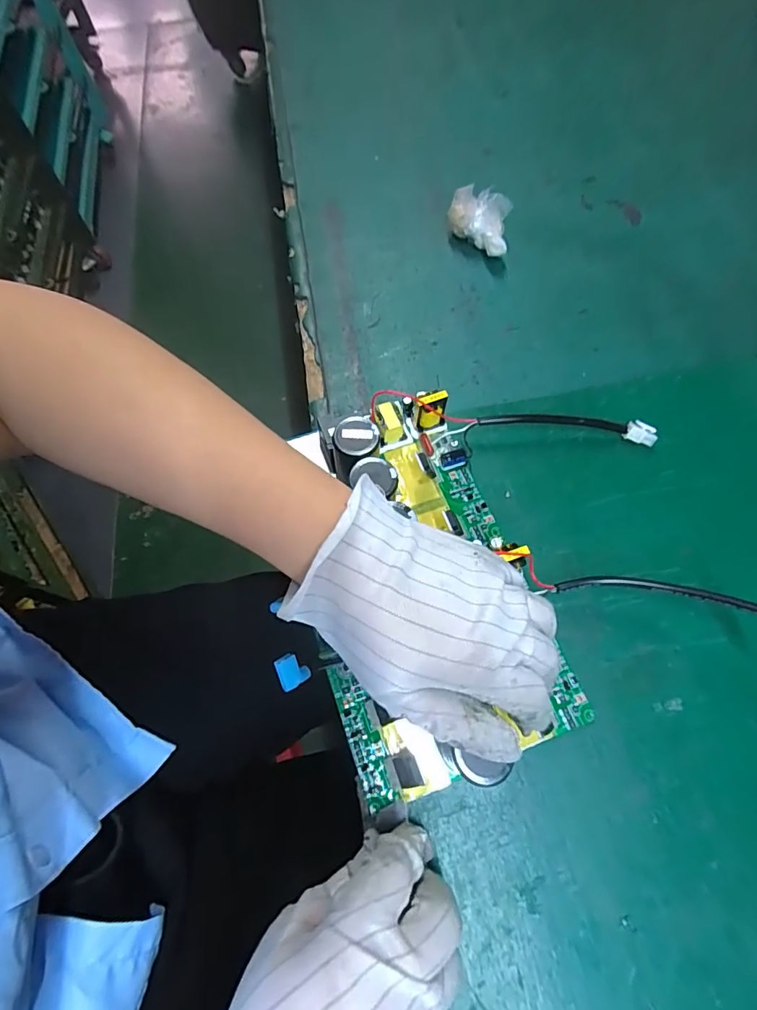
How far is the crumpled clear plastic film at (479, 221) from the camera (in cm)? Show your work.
Edges: (489, 188), (489, 257)
True span: about 6.3 cm
Span in the image = 257 - 188 = 69 px
Focal length: about 470 px
Depth = focal length * true span / span in the image = 470 * 6.3 / 69 = 42.9 cm
